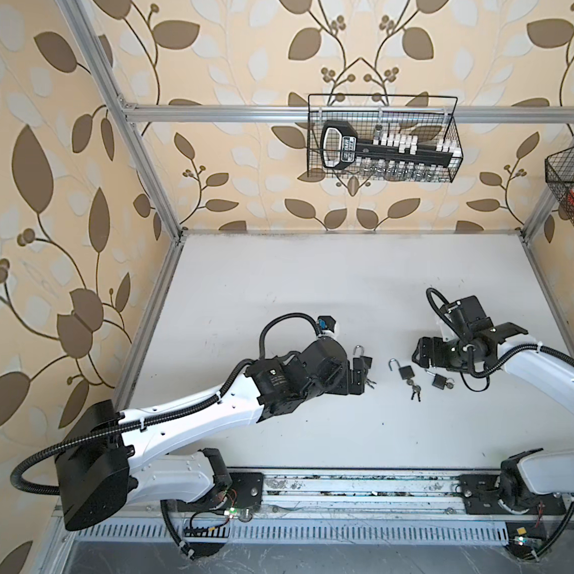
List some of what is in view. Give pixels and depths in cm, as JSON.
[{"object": "small black padlock", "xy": [406, 372], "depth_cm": 91.6}, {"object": "aluminium frame horizontal bar", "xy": [133, 114], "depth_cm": 92.9}, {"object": "black socket holder tool", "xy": [397, 155], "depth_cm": 83.3}, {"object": "aluminium base rail", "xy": [297, 508], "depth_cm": 73.9}]
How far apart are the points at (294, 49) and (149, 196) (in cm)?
61.4
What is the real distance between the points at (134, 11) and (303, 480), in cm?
105.7
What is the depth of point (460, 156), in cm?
84.8
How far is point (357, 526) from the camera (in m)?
0.719
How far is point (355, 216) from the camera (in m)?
1.222
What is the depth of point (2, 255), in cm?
61.7
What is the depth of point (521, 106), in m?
0.925
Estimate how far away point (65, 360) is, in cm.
76.7
